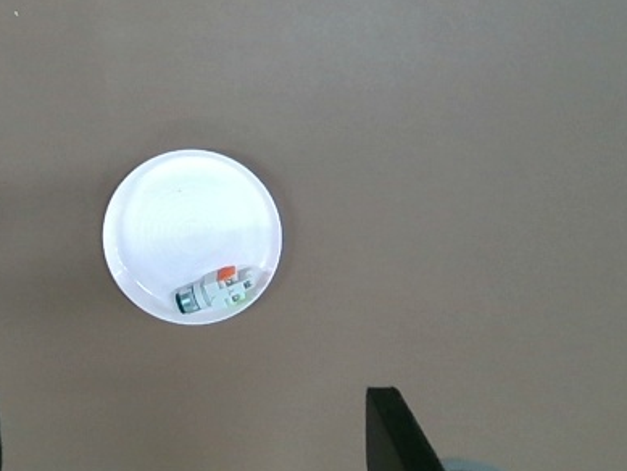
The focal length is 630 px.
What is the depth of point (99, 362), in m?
0.68
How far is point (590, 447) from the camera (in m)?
0.68
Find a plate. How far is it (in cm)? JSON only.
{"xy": [191, 215], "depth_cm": 65.5}
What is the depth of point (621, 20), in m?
0.62
